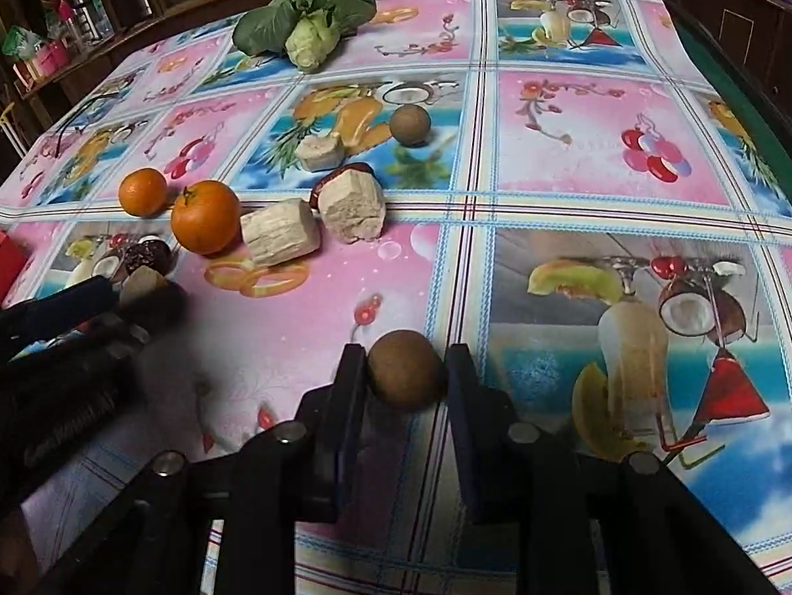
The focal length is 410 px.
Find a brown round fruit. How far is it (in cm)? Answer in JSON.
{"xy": [406, 377], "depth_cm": 11.0}
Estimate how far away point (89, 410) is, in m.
0.077
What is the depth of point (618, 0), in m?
0.291
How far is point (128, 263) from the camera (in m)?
0.171
